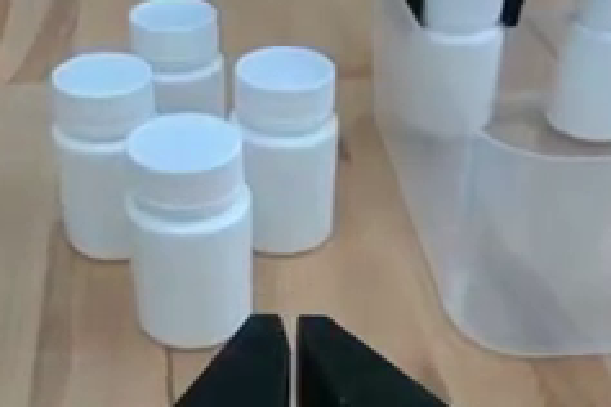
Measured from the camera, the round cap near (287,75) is 29.2 centimetres away.
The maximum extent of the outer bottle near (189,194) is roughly 7.8 centimetres.
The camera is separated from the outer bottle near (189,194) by 24.9 centimetres.
